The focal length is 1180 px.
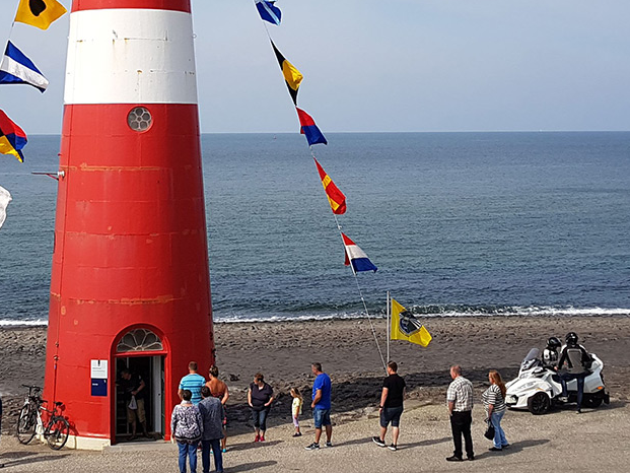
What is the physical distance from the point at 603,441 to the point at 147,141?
24.5 ft

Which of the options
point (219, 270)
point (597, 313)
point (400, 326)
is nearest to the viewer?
point (400, 326)

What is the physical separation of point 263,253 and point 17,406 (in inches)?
1448

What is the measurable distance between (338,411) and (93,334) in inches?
211

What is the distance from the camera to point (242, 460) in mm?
15404

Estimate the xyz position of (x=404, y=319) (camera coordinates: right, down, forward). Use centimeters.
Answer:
(150, 140, 2008)

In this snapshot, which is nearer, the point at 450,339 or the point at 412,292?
the point at 450,339

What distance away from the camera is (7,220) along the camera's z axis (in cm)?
7598

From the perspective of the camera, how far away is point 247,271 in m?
51.1

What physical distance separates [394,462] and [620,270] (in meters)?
39.5

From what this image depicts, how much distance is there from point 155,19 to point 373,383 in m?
9.86

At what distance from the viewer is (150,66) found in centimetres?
1584

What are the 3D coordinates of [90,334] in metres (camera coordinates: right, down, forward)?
(-3.14, 1.37, 16.29)

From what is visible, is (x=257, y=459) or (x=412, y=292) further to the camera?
(x=412, y=292)

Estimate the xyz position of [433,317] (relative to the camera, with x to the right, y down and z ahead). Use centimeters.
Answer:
(382, 262, 3864)

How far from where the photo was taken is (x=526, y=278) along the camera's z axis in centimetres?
4966

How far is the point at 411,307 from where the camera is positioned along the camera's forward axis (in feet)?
137

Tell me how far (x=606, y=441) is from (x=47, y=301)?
1157 inches

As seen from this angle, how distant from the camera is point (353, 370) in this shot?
27877 mm

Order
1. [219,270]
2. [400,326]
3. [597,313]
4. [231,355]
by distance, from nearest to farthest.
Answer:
[400,326] < [231,355] < [597,313] < [219,270]

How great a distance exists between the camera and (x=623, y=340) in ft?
106

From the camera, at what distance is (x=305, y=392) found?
75.0 ft

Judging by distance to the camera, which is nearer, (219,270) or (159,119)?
(159,119)
